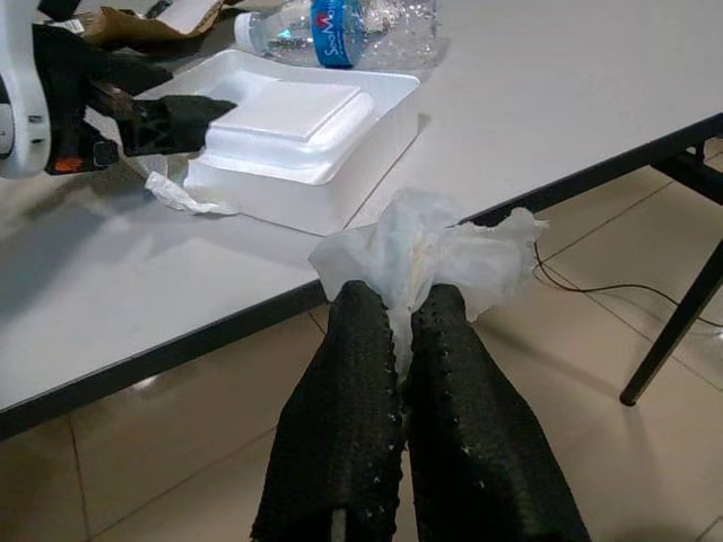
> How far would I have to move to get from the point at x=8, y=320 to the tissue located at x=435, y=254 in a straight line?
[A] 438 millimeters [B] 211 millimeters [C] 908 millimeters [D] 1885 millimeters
B
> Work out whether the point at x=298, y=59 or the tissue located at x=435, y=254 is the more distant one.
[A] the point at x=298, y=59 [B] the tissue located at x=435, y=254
A
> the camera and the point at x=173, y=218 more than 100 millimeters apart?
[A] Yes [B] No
A
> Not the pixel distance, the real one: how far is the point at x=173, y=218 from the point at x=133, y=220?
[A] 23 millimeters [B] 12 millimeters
A
